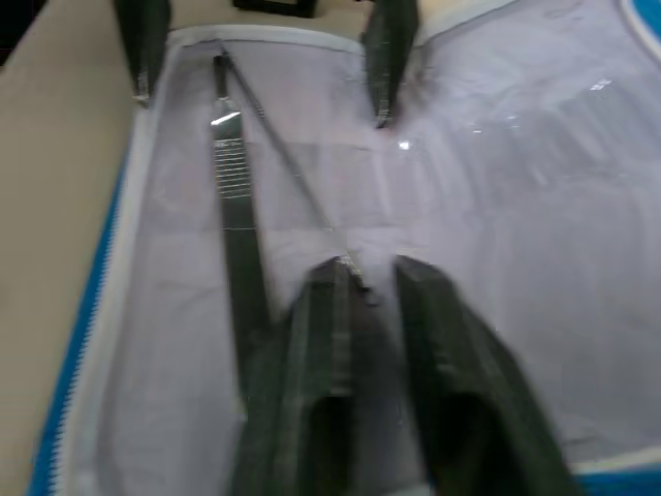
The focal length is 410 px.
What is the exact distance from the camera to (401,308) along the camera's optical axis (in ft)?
0.285

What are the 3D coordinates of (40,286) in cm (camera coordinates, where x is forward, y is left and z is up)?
(10.3, 7.5, -1.1)

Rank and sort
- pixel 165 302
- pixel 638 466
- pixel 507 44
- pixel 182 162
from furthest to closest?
pixel 507 44 → pixel 182 162 → pixel 165 302 → pixel 638 466

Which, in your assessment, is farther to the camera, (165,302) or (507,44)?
(507,44)

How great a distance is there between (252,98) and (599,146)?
111 millimetres

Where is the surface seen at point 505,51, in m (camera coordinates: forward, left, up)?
(0.152, -0.067, 0.074)

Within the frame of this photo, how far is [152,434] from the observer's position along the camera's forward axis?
80mm

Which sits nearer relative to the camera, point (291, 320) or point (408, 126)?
point (291, 320)

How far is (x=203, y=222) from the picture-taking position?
4.38 inches

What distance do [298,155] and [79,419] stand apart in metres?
0.090

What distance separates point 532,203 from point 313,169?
6.5 cm

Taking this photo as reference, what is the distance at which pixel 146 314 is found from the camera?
0.311 ft

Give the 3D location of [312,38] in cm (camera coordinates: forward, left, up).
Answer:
(16.3, 0.7, 8.4)

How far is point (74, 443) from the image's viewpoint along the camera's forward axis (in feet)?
0.253

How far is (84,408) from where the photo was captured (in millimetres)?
81

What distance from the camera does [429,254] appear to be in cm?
11.1

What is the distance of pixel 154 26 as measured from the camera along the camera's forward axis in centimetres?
12.7

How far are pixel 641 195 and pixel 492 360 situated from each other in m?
0.075

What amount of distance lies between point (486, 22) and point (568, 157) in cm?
7.7

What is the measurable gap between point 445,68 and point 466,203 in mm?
64

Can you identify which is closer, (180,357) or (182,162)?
(180,357)

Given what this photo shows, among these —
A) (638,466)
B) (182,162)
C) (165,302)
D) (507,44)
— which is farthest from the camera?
(507,44)

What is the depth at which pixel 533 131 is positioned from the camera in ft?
0.417
